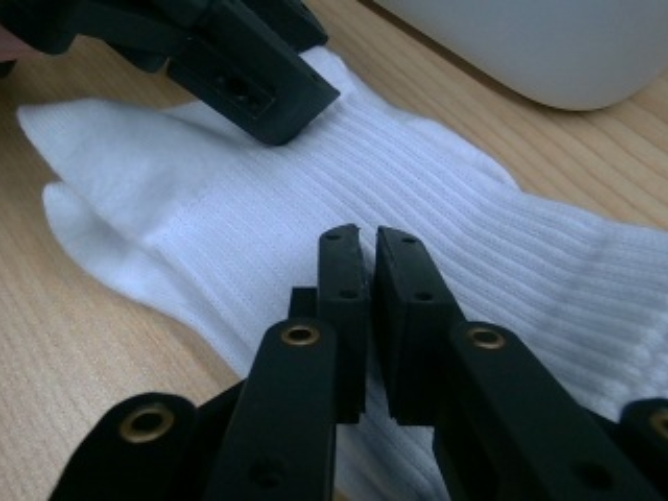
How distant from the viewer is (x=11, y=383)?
0.358 feet

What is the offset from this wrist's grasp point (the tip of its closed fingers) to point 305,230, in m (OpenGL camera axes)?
(-0.015, 0.011, -0.003)

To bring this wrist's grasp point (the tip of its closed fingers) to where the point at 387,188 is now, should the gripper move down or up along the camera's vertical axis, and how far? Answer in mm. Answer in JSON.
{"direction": "up", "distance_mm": 23}

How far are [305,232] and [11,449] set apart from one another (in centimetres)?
8.5

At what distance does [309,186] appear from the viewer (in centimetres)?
12.5

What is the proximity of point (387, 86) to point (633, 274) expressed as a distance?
9.7 cm

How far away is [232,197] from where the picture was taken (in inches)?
4.73

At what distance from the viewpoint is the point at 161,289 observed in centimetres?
10.2

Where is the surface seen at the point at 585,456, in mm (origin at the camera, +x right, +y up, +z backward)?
(27, -22, -49)

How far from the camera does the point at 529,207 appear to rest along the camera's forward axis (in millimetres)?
122

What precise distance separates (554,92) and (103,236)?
13.9 centimetres

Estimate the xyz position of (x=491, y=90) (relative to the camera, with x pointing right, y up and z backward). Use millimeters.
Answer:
(55, 55, -158)

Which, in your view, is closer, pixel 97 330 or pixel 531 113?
pixel 97 330

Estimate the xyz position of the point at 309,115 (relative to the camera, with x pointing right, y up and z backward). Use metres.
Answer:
(-0.006, 0.036, -0.120)

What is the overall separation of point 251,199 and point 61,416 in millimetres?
69

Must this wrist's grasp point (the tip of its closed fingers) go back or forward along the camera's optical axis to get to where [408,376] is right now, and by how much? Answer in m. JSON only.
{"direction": "back", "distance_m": 0.035}

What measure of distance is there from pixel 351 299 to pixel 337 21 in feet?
0.447

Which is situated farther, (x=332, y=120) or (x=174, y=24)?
(x=332, y=120)

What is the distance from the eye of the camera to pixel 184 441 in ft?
0.173

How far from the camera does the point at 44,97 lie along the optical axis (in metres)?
0.152

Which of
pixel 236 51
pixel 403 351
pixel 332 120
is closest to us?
pixel 403 351

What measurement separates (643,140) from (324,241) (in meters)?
0.122

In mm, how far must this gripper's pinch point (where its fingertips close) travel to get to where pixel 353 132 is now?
50

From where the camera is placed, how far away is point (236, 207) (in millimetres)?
118

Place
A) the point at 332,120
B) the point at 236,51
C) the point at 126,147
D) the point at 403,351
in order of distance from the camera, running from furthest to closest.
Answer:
the point at 332,120 > the point at 126,147 > the point at 236,51 > the point at 403,351

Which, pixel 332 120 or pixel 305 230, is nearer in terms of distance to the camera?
pixel 305 230

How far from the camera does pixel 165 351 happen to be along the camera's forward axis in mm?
114
